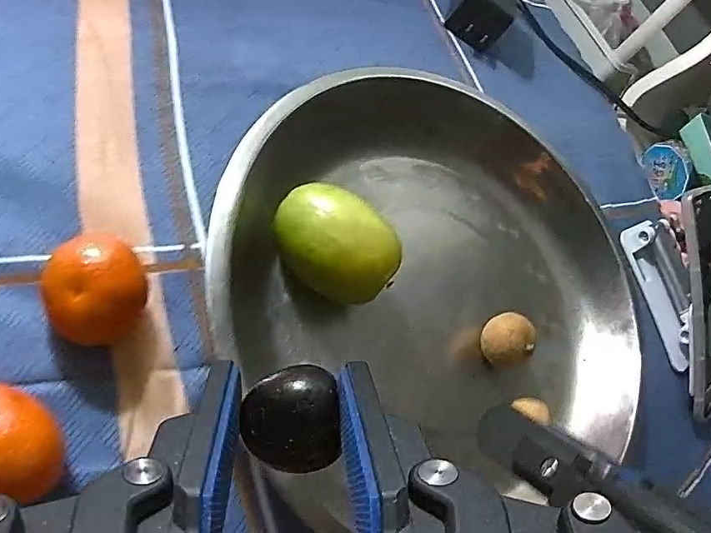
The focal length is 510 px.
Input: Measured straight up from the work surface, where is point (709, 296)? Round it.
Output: 0.04 metres
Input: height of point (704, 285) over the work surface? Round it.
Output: 0.05 metres
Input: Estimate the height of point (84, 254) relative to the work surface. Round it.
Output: 0.03 metres
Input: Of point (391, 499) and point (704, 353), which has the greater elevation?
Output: point (391, 499)
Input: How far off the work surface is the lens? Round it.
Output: 0.18 metres
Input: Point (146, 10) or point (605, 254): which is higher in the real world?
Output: point (605, 254)
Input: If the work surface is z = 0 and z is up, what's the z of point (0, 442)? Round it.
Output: 0.03 metres
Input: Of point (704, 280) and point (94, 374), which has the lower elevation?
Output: point (94, 374)
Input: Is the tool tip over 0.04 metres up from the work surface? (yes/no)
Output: yes
